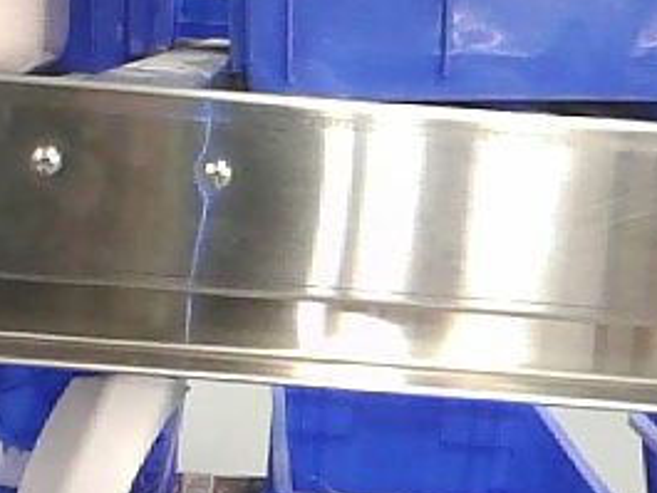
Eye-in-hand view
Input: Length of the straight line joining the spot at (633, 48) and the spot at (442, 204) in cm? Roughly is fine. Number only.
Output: 36
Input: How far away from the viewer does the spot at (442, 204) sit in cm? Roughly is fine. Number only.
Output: 44
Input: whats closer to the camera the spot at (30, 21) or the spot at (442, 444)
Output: spot at (30, 21)
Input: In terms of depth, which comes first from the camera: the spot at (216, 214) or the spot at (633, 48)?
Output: spot at (216, 214)
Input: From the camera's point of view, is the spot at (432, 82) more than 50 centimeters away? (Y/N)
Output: Y
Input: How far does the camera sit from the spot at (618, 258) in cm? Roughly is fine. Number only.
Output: 44
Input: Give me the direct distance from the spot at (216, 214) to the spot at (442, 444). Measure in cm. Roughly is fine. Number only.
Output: 85
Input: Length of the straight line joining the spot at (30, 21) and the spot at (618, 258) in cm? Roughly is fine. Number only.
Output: 36
